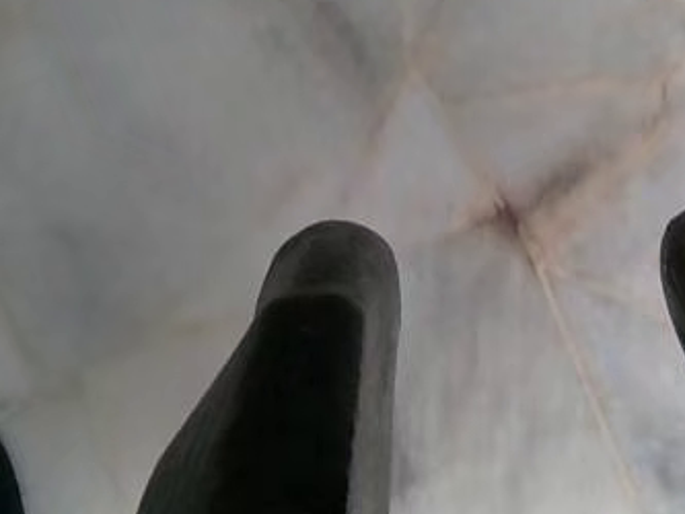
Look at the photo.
From the viewpoint of this photo, the spot at pixel (85,395) is 67.2 centimetres away.
Looking through the camera, the spot at pixel (507,406) is about 63.5 centimetres away.
The camera sees the spot at pixel (344,21) at a depth of 65.9 centimetres.
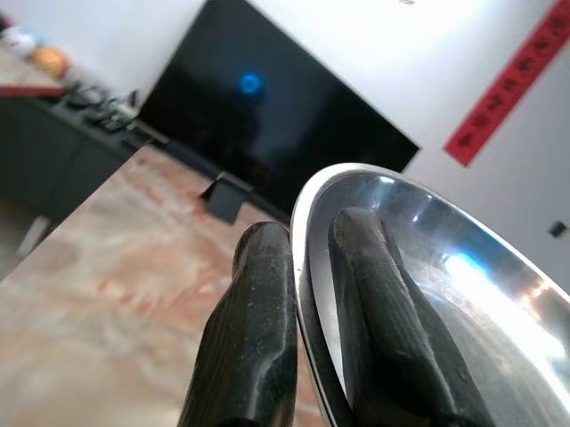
From the viewpoint of this photo, the spot at pixel (150,187) is 65.1 centimetres away.
Looking through the camera, the spot at pixel (496,245) is about 20.3 centimetres away.
The camera sees the bowl at (453,302) at a depth of 19.7 centimetres.
